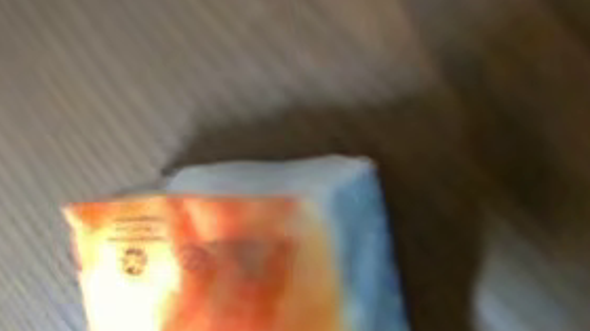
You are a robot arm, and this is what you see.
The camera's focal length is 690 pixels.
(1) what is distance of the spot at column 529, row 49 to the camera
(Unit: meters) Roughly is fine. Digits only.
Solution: 0.10
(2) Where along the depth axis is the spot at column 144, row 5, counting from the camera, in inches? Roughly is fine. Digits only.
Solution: 5
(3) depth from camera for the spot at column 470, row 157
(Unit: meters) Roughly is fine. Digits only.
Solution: 0.11
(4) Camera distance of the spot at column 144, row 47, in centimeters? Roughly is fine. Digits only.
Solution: 14
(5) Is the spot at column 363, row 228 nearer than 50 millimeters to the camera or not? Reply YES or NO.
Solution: NO
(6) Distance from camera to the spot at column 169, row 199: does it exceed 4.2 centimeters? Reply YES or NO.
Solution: YES
